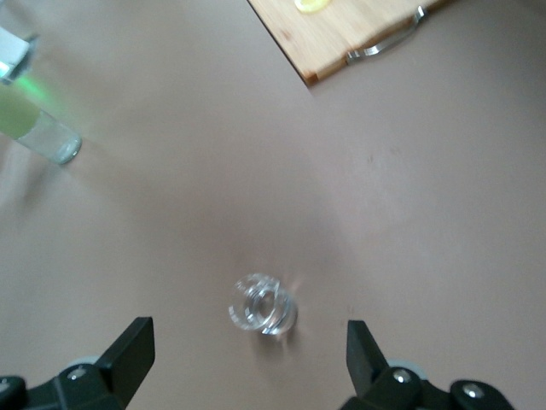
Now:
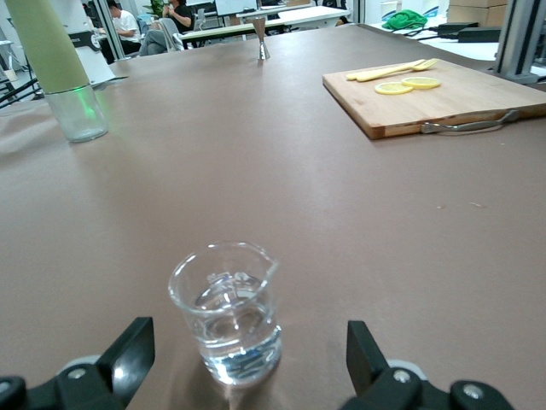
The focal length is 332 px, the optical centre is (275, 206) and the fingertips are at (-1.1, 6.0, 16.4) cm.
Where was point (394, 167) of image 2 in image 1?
[333, 121]
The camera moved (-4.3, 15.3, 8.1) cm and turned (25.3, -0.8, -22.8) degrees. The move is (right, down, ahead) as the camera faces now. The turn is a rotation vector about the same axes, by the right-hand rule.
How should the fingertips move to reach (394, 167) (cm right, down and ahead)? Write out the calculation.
In image 1: (333, 121)
Lens distortion: small
Without the rotation = (333, 121) rotated by (-25.3, 0.8, 22.8) degrees = (337, 297)
Parallax in y = 297 - 167 = 130 px
Pixels from centre = 297 - 206 = 91 px
Depth = (focal length * move down - pixels from centre * move ahead) / parallax = (332 * 15.3 - 91 * 8.1) / 130 = (5079.6 - 737.1) / 130 = 4342.5 / 130 = 33.4 cm
Right of the camera = (x - centre x) * depth / focal length = (394 - 275) * 33.4 / 332 = 12.0 cm
Down from the camera = (y - centre y) * depth / focal length = (167 - 206) * 33.4 / 332 = -3.9 cm
From the fingertips = (right, down, depth) - fingertips = (12.0, -3.9, 33.4) - (-1.1, 6.0, 16.4) = (13.1, -9.9, 17.0) cm
Between the fingers? no
